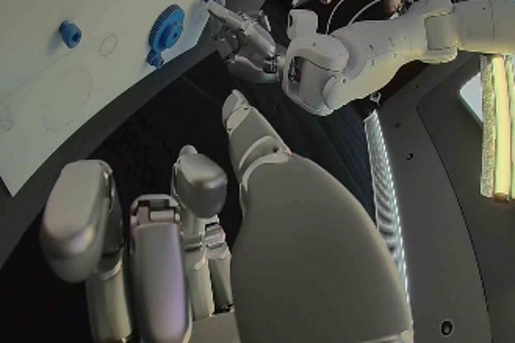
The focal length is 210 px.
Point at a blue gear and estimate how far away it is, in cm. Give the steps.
Position in the image: (168, 27)
Edge pixels: (150, 63), (178, 7)
Size in pixels = sqrt((178 - 150)^2 + (63 - 7)^2) = 63 px
Actual size ≈ 7.6 cm
Depth = focal length * actual size / size in pixels = 210 * 7.6 / 63 = 25.3 cm
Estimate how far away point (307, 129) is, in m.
1.511
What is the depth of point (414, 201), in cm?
144.4
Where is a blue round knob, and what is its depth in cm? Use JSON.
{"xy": [74, 38], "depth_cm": 10.5}
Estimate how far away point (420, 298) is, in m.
1.025
